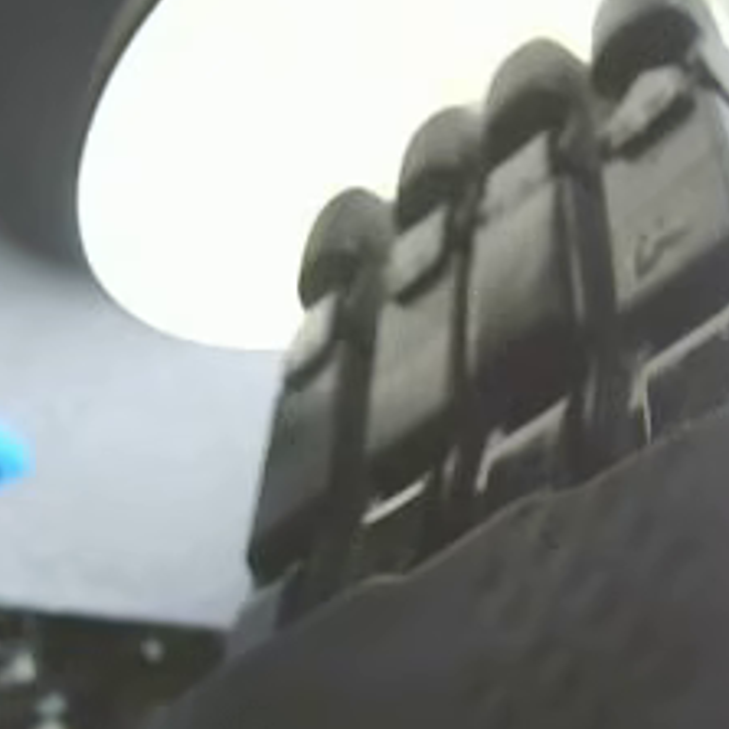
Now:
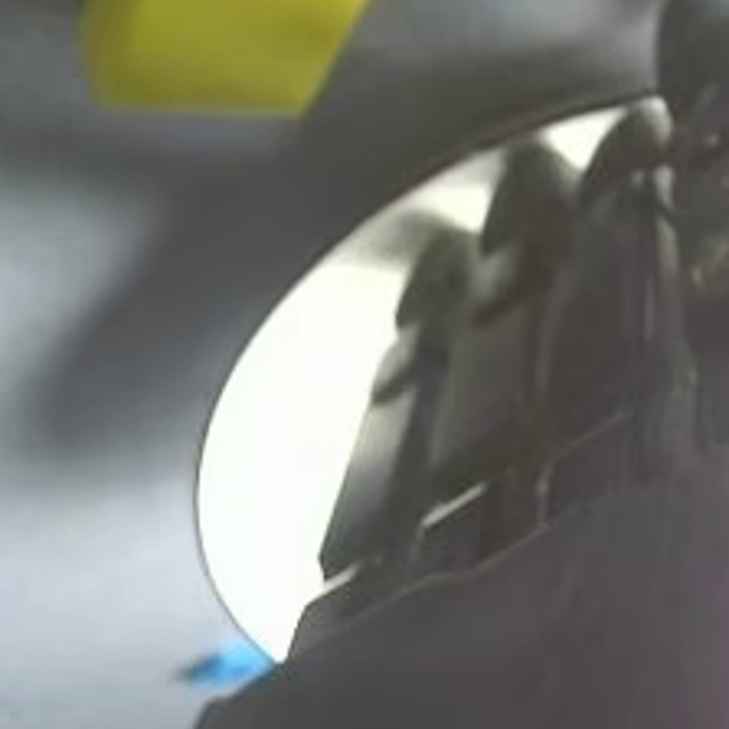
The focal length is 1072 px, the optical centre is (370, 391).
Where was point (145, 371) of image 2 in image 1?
[56, 116]
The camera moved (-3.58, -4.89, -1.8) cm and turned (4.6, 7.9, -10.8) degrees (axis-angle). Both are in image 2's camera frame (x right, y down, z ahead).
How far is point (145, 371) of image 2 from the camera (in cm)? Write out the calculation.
Same point in image 1: (56, 116)
Lens distortion: small
Without the rotation = (56, 116) rotated by (-4.6, -7.9, 10.8) degrees = (-51, 126)
Parallax in y = 126 - 371 = -245 px
Pixels from centre = 126 - 391 = -265 px
Depth = (focal length * move down - pixels from centre * move ahead) / parallax = (1072 * (-4.89) - (-265) * (-1.8)) / (-245) = (-5242.08 - 477) / (-245) = -5719.08 / (-245) = 23.3 cm
